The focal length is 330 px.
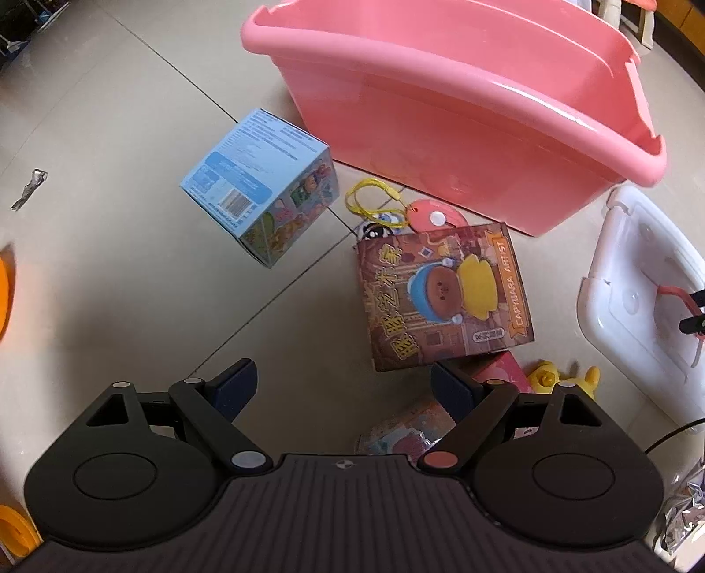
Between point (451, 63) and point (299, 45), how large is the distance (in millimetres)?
82

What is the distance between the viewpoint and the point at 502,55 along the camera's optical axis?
23.0cm

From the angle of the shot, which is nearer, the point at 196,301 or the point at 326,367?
the point at 326,367

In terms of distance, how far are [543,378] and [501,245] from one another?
10.5 centimetres

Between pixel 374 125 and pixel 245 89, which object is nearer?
pixel 374 125

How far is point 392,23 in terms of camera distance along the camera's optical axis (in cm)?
24.8

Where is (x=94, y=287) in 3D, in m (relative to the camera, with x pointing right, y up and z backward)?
(-0.285, 0.000, -0.295)

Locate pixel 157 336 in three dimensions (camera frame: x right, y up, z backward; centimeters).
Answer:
(-17.6, -4.6, -27.1)

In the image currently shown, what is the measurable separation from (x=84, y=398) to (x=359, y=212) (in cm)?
35.6

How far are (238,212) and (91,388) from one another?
26.4 centimetres

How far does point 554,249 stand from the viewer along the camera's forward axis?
0.832 ft

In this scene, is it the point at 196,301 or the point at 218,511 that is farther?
the point at 196,301

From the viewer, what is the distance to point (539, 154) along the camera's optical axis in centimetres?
15.5

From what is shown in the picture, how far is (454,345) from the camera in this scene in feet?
0.603

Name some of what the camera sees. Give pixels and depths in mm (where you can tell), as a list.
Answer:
- pink round tag [434,216]: 261 mm
- brown capybara box [445,300]: 191 mm
- blue box [260,185]: 213 mm
- pink bin [463,123]: 165 mm
- tiled floor [110,273]: 295 mm
- white lid [635,300]

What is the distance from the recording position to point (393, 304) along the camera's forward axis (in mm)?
194

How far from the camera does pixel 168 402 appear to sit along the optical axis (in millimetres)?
86

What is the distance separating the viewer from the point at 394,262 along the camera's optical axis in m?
0.200
